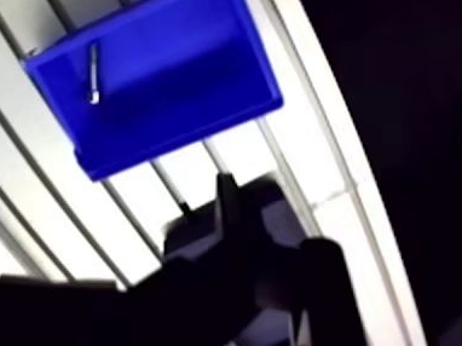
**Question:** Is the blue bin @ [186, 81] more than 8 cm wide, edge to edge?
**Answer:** Yep.

